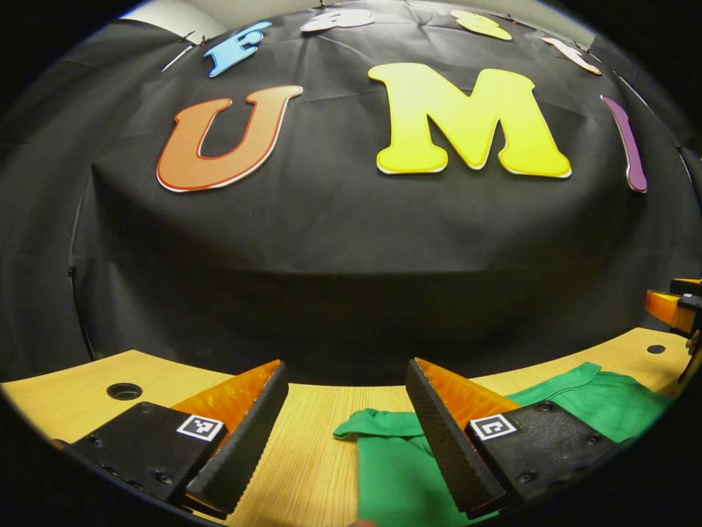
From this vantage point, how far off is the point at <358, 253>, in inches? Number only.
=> 12.2
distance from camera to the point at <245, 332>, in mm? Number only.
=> 333
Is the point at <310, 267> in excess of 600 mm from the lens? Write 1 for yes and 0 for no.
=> 0
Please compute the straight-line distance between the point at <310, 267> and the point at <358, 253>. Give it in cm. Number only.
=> 6.9
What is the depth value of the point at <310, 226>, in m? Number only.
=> 0.311
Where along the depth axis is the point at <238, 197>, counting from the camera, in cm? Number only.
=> 31.2
